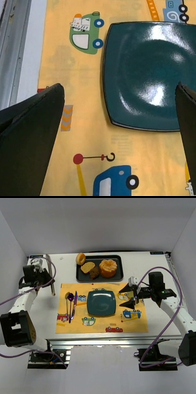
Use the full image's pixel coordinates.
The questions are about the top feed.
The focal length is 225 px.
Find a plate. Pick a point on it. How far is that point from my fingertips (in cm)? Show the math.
Where the fingertips would meet: pixel (119, 89), depth ≈ 14.9 cm
Plate: pixel (160, 74), depth ≈ 35.8 cm
Forward = object depth − fingertip depth = 35.8 − 14.9 = 20.9 cm
Right of the fingertips ≈ 5.7 cm
Down from the fingertips ≈ -0.1 cm
Straight-line distance = √(forward² + right² + down²) = √(20.9² + 5.7² + (-0.1)²) = 21.7 cm
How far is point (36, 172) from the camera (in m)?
0.104
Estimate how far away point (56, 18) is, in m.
0.403
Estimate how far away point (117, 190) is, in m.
0.298
